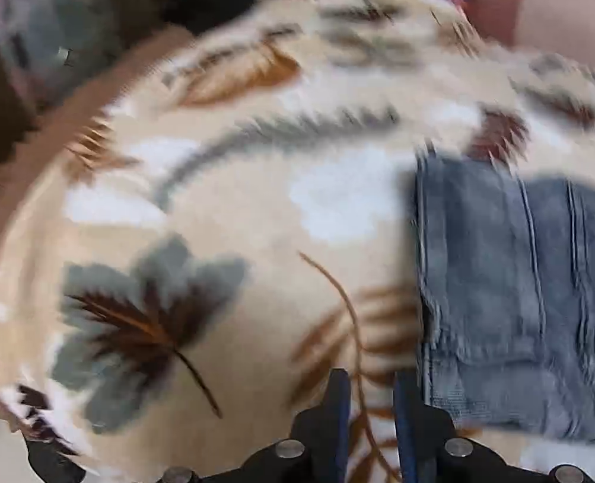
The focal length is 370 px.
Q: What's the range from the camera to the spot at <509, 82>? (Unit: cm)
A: Estimated at 39.6 cm.
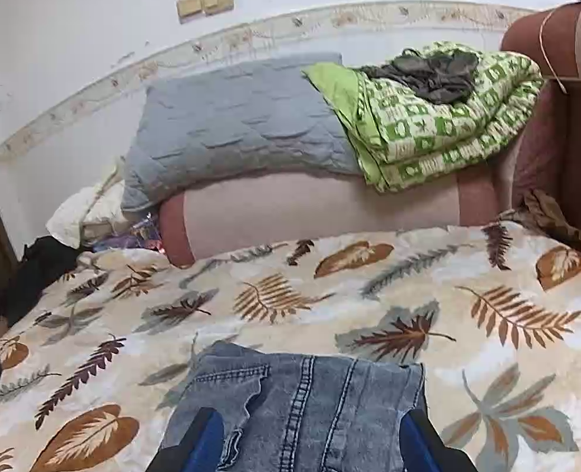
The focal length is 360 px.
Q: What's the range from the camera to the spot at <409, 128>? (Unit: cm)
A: Estimated at 63.4 cm.
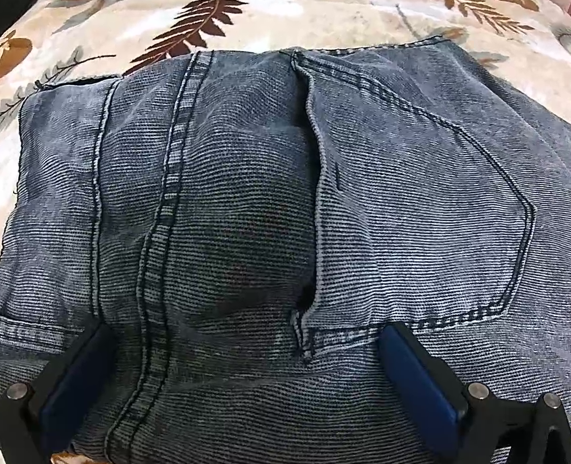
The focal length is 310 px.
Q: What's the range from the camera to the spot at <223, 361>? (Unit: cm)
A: Estimated at 9.2 cm.
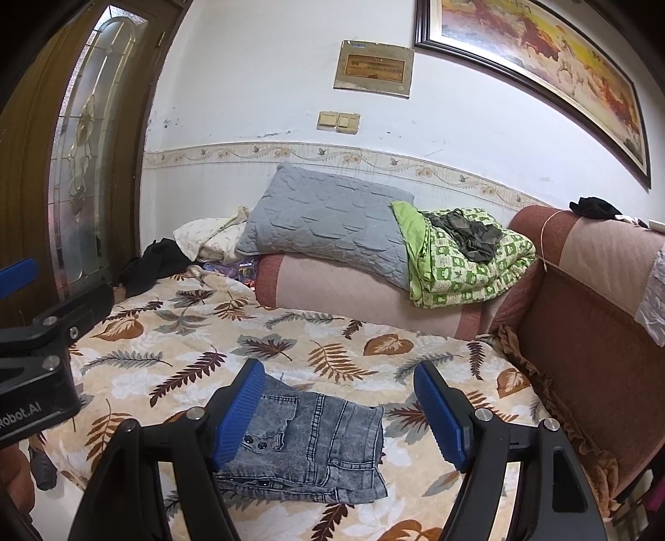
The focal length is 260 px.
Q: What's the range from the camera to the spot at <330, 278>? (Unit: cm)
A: Estimated at 83.2 cm.
